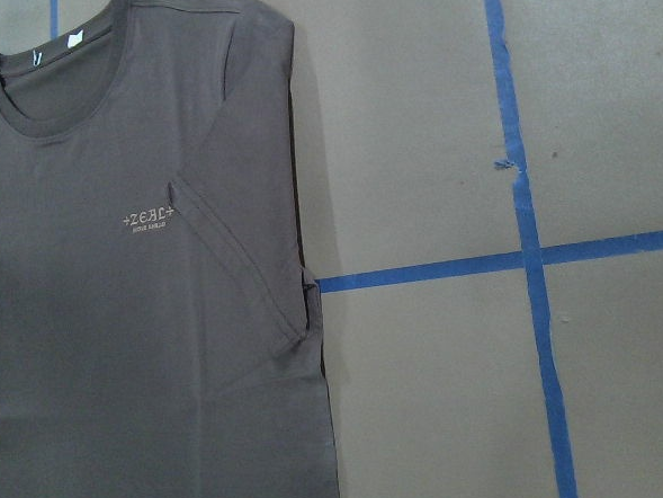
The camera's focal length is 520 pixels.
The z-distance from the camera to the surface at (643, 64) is 28.8 cm.
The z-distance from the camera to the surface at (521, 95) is 31.3 cm.
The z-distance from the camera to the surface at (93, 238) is 45.2 cm.
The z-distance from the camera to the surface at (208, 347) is 39.2 cm.
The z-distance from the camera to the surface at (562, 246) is 29.8 cm.
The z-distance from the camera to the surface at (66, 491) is 43.9 cm.
